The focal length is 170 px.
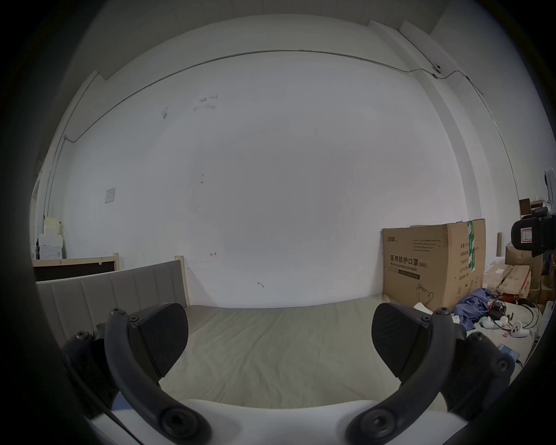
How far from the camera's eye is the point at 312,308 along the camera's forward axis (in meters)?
0.987

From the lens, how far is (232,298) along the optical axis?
3.555ft

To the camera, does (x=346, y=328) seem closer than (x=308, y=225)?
Yes

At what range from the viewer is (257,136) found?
1.178 m

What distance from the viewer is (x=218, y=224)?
1132 mm

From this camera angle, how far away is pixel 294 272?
42.80 inches

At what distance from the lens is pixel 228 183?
1155mm

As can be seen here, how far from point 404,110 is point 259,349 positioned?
231.7 cm

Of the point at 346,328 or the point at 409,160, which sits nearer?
the point at 346,328

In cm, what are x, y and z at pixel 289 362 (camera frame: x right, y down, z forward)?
(4.3, 53.2, 48.1)

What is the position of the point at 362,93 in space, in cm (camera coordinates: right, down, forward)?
(84.4, -129.6, 117.9)

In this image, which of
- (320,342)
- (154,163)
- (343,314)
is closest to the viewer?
(320,342)

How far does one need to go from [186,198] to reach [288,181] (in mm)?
797

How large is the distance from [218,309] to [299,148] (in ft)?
4.277

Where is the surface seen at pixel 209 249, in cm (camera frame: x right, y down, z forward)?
(-49.5, 19.7, 112.0)

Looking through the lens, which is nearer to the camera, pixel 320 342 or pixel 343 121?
pixel 320 342

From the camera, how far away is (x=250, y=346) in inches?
23.57

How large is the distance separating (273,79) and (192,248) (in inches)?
66.93

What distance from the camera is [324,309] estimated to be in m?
0.937

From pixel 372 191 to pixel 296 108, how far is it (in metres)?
0.928

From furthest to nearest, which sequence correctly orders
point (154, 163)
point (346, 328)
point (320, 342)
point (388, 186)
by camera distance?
1. point (154, 163)
2. point (388, 186)
3. point (346, 328)
4. point (320, 342)

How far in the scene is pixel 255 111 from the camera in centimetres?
119.9

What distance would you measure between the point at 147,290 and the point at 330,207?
1.252 m
